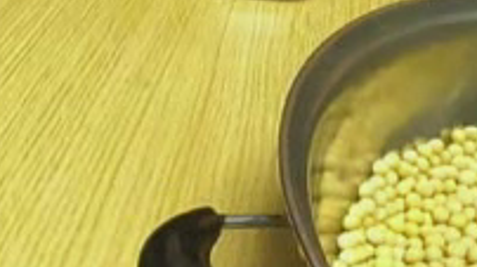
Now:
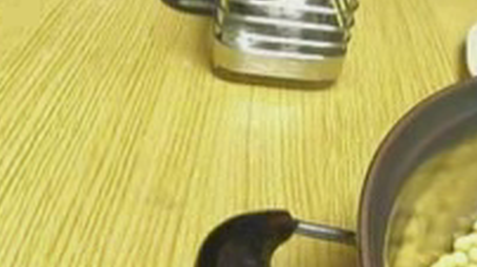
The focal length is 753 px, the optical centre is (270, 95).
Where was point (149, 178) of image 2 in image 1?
[134, 69]
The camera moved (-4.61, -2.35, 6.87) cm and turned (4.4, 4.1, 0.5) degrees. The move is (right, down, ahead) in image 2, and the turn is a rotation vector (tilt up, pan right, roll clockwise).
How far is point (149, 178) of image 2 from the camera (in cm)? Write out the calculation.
In image 1: (134, 69)
Lens distortion: too large to triangulate
Depth ≈ 29.7 cm
